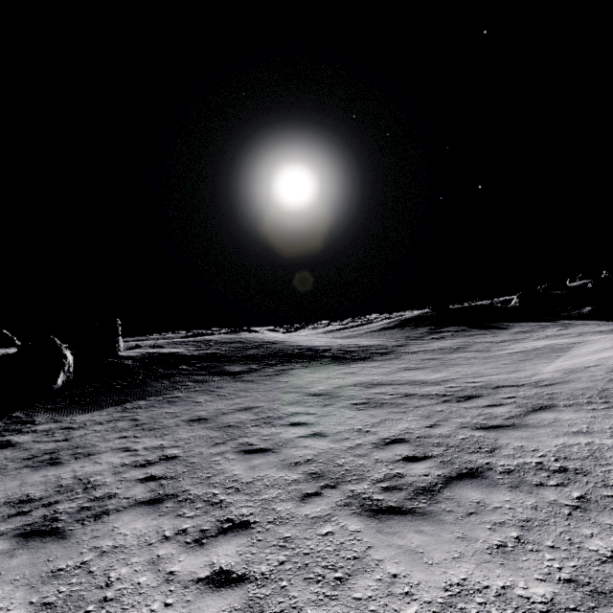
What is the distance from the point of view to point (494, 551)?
3566mm

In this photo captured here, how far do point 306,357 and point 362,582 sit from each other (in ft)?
59.9

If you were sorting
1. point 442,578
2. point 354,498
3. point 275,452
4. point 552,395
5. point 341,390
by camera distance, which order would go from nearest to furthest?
point 442,578, point 354,498, point 275,452, point 552,395, point 341,390

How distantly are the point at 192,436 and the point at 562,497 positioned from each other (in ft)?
29.3

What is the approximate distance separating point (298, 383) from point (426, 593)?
39.9 feet

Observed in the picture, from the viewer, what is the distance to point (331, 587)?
133 inches

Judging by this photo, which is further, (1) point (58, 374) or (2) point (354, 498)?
(1) point (58, 374)

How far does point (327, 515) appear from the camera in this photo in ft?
15.6

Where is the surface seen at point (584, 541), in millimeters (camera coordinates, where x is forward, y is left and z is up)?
(3500, -3177, -2685)

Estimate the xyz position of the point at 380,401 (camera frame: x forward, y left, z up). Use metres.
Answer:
(10.82, -2.62, -3.36)

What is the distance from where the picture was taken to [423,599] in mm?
3072

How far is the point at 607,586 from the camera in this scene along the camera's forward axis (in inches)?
115

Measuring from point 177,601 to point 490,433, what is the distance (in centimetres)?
658

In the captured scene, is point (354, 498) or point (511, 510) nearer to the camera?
point (511, 510)

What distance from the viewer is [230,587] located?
11.7 feet

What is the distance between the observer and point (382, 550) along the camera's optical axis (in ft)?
12.6

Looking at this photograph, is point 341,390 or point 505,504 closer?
point 505,504

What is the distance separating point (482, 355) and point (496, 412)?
9.97 meters

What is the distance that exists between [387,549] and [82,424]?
13205mm

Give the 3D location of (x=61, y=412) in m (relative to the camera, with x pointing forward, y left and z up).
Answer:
(14.27, 11.39, -4.93)

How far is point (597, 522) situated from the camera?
3.74 m

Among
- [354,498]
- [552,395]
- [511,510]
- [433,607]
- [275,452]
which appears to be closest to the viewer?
[433,607]

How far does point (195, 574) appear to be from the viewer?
387cm
